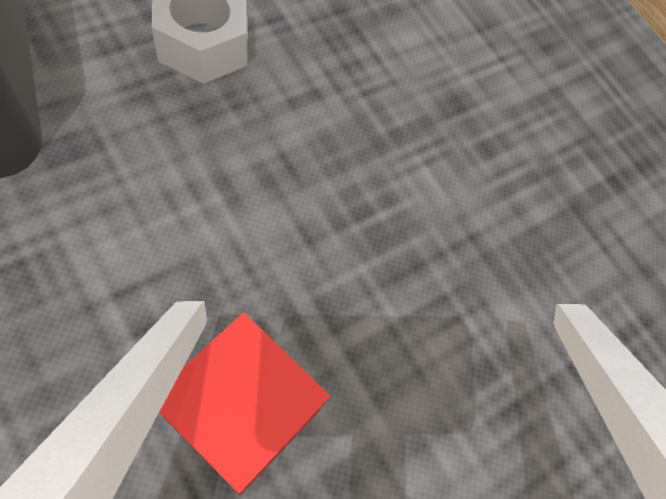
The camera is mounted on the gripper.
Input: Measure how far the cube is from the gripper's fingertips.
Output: 0.041 m
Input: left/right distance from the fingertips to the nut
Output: 0.063 m to the left
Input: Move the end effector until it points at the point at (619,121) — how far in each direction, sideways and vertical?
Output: 0.102 m to the right / 0.026 m up
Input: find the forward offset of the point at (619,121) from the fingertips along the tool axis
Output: 0.129 m
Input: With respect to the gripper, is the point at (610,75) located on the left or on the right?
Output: right
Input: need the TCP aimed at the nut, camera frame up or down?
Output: up
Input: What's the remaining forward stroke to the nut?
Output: 0.086 m
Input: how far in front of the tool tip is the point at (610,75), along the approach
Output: 0.147 m
